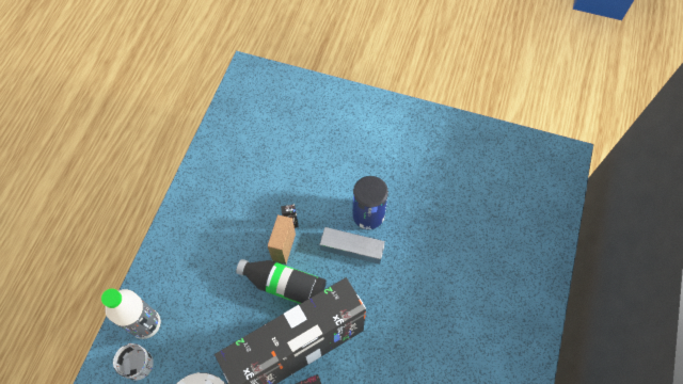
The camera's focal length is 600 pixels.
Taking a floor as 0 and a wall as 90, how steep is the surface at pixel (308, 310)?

About 0 deg

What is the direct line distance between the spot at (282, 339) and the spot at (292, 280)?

About 17.4 centimeters

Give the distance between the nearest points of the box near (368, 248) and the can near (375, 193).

About 2.6 centimeters

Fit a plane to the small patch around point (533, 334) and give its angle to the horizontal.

About 0 deg

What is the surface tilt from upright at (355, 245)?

About 90 deg

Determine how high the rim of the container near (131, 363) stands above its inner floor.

About 4.4 centimeters

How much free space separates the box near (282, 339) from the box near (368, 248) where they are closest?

About 9.2 centimeters

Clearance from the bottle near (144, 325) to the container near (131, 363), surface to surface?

About 1.8 centimeters

